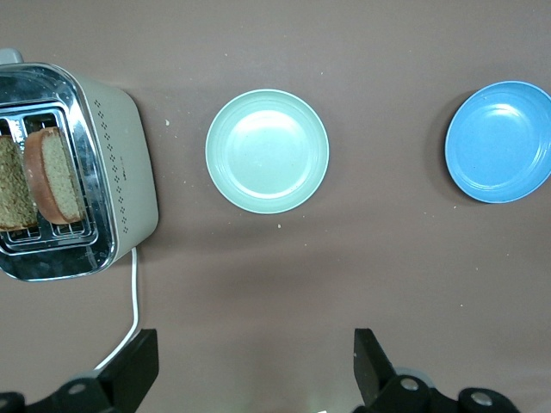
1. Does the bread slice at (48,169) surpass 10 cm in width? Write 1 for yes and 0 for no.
0
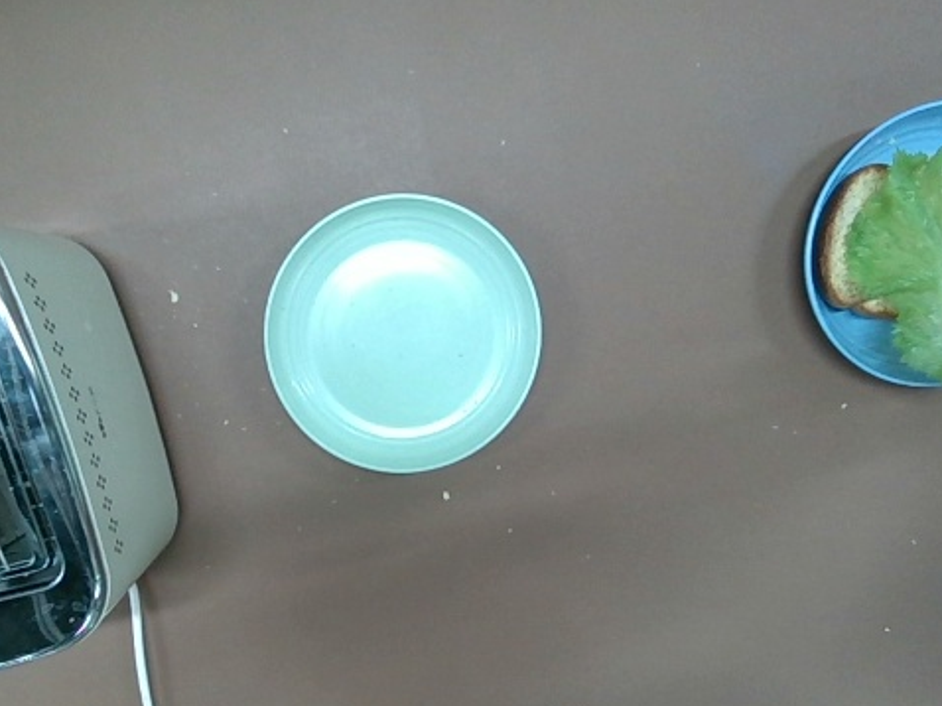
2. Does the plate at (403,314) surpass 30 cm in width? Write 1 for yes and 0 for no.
0
